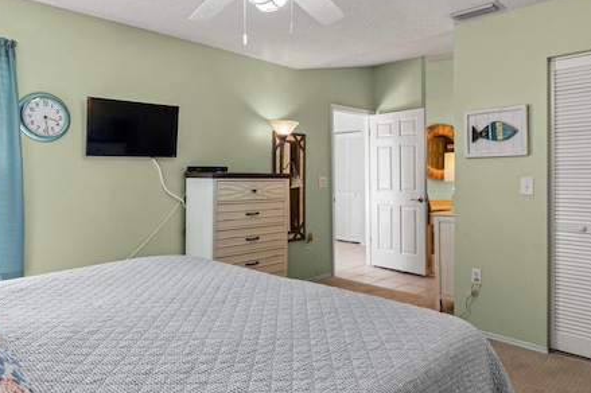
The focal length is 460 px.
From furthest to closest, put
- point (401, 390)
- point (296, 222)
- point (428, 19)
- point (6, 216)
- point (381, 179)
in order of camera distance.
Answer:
point (381, 179), point (296, 222), point (428, 19), point (6, 216), point (401, 390)

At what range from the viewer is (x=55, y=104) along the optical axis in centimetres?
317

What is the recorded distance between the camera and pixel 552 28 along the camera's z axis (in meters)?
3.05

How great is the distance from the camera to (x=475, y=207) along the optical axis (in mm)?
3454

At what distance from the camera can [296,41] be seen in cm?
395

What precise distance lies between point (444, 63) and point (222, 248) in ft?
11.8

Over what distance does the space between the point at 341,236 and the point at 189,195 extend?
15.7 ft

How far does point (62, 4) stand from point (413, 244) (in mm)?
4270

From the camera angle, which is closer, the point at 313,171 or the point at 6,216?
the point at 6,216

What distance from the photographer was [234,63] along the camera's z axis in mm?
4359

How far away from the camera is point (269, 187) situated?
4.00 meters

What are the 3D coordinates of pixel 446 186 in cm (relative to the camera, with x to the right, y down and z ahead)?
(180, -12, 547)

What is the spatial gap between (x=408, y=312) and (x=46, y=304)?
1267 millimetres

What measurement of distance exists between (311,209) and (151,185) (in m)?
1.97

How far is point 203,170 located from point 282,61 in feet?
4.98

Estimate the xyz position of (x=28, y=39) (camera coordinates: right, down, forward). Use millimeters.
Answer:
(-1794, -1053, 3057)

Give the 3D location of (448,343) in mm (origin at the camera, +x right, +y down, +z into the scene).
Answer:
(442, 426, 1310)

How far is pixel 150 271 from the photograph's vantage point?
2125mm

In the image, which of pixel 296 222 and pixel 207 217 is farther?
pixel 296 222

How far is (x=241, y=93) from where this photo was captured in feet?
14.5

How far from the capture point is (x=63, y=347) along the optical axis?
3.92ft

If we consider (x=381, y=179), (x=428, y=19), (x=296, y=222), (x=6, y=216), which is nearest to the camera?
(x=6, y=216)

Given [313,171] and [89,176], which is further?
[313,171]
